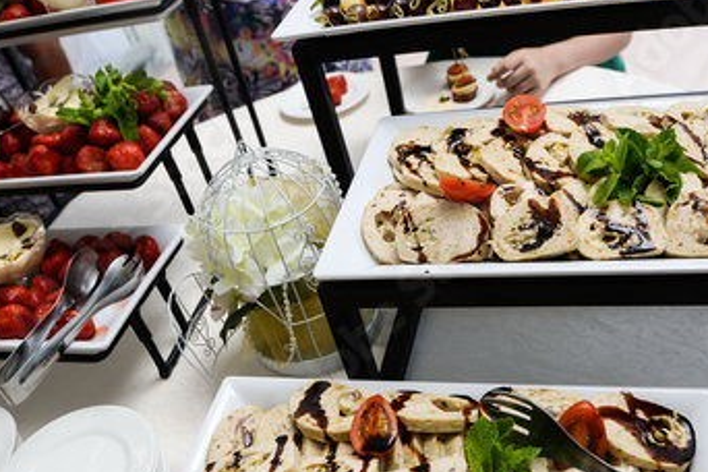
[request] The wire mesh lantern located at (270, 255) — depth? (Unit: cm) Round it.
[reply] 64 cm.
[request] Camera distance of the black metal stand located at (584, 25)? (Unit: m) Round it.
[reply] 0.63 m.
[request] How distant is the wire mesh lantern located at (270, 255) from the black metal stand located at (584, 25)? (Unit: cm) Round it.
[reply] 31 cm.
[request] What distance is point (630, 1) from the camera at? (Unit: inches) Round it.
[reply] 24 in.
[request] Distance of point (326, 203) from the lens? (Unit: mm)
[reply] 688 mm.
